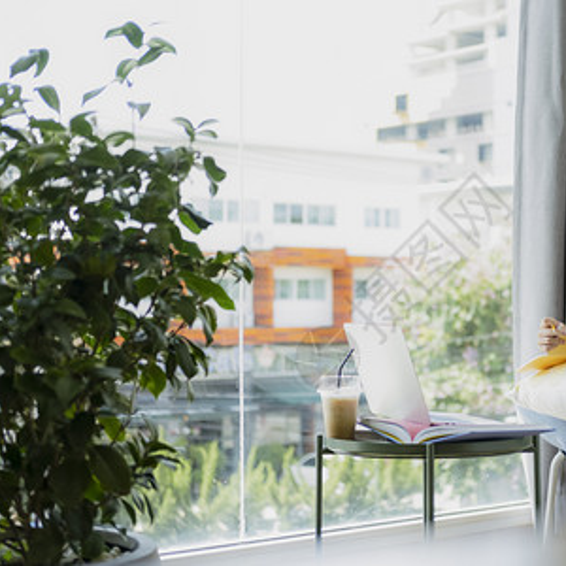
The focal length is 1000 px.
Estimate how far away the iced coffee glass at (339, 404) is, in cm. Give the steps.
Endpoints: (335, 375), (335, 439)
Real size ≈ 15.2 cm
Size in pixels = 439 - 375 = 64 px
Depth = focal length × real size / size in pixels = 1000 × 15.2 / 64 = 237.5 cm
